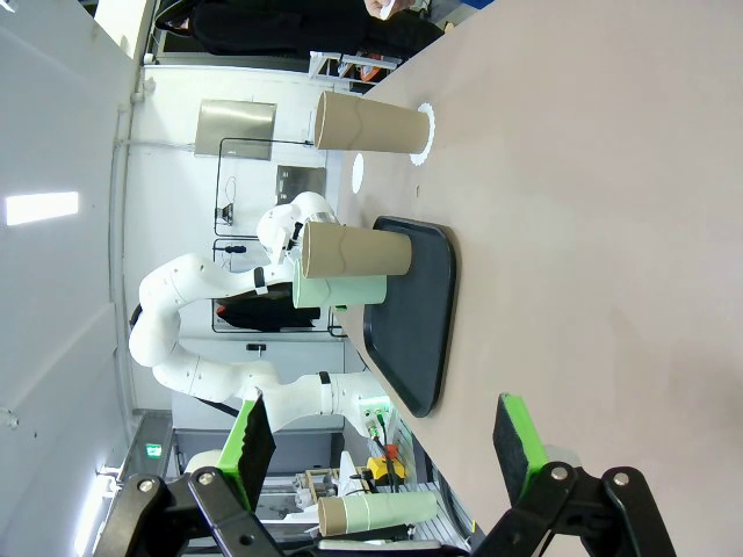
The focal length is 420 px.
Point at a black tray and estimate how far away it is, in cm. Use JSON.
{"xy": [406, 330], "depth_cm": 63.4}
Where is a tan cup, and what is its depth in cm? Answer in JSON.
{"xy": [350, 122], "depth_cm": 53.3}
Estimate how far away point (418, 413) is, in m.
0.55
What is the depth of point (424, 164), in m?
0.60
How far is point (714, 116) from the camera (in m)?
0.17
